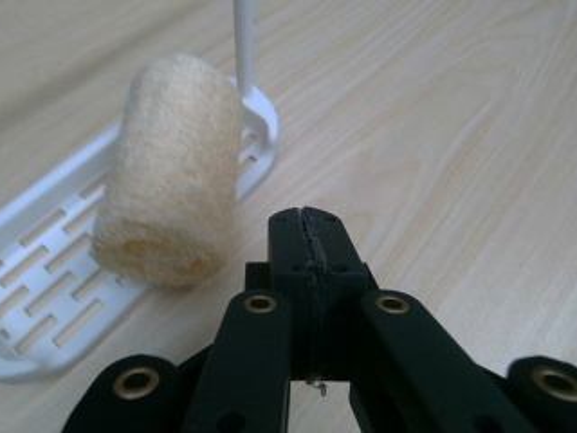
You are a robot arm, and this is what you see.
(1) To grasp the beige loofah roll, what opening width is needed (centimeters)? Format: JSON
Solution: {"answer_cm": 4}
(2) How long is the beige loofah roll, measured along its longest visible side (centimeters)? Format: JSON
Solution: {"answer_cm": 9}
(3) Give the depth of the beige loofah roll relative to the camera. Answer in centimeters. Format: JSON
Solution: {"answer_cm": 13}
